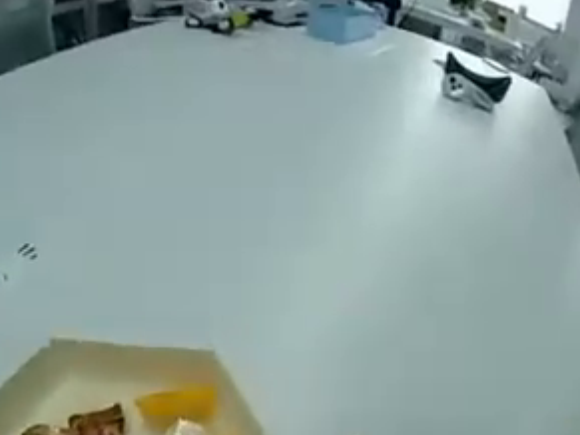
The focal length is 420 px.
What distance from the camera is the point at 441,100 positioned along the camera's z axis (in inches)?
33.87

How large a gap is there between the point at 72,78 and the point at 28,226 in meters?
0.473

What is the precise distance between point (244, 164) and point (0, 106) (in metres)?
0.474

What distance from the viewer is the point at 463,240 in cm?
45.5

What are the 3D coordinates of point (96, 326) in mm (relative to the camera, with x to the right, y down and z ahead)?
(-147, 81, 289)

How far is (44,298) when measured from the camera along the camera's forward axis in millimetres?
299

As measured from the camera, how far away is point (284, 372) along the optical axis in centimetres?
28.7

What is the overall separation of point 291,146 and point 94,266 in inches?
12.22

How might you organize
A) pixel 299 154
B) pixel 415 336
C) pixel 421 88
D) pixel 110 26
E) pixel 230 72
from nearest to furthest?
pixel 415 336, pixel 299 154, pixel 230 72, pixel 421 88, pixel 110 26

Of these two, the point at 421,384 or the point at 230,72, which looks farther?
the point at 230,72

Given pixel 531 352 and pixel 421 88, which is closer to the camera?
pixel 531 352

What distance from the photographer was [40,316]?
0.285m

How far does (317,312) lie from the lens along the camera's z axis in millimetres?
337

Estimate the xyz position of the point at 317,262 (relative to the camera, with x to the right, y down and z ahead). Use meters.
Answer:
(0.026, 0.040, 0.384)

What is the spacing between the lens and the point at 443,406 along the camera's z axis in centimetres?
28.2

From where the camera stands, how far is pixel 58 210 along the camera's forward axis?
1.276 feet

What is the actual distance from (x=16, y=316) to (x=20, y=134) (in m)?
0.359

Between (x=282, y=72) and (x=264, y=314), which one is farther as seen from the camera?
(x=282, y=72)

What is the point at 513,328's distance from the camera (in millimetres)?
359

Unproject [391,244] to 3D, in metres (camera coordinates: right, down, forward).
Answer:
(0.105, 0.025, 0.423)

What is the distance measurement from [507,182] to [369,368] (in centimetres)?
45.1

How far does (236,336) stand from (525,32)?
11.890ft

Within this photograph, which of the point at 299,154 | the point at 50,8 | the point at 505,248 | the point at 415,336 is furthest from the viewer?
the point at 50,8
